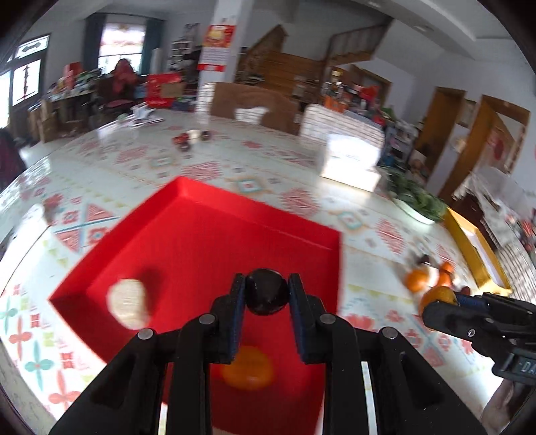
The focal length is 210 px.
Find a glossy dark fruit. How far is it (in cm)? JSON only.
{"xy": [267, 295], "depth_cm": 10.7}
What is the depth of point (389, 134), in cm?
318.9
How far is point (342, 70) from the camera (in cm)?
220.8
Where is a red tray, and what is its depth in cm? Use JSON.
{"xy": [234, 234], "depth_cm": 25.0}
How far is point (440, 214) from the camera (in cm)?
42.6
